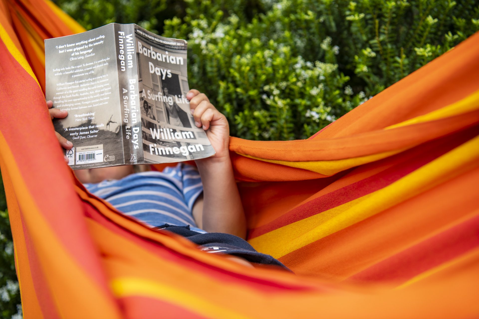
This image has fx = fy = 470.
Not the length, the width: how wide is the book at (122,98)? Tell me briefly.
Somewhere near 291 mm.
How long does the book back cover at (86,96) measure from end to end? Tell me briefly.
195 mm.
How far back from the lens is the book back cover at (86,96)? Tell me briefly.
Depth: 682 mm.
